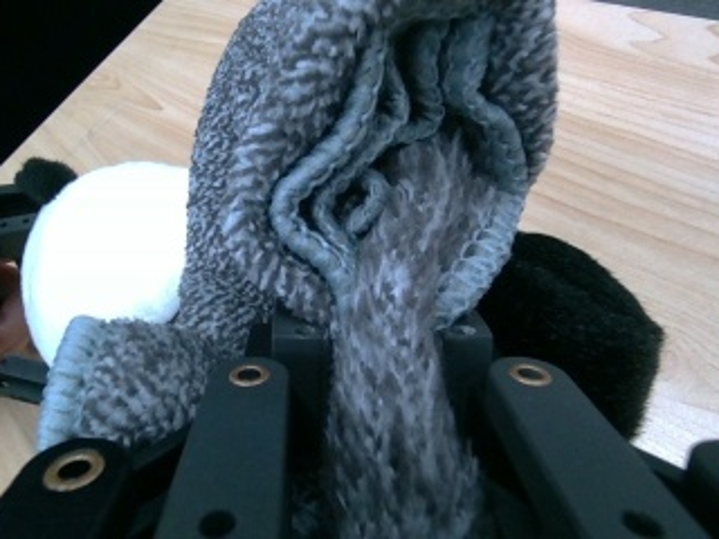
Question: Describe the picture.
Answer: A black gripper holds a bunched, fuzzy grey fabric item above a light wood surface, with white and black plush shapes behind it.

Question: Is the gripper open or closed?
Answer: The gripper is partly closed, with its jaws around something.

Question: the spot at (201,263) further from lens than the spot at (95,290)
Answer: Nope

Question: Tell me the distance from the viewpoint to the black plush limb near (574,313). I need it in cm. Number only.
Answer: 10.0

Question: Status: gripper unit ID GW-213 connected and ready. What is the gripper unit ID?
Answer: The gripper unit ID is GW-213.

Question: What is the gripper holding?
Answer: It is holding a bunched, fuzzy grey piece of fabric.

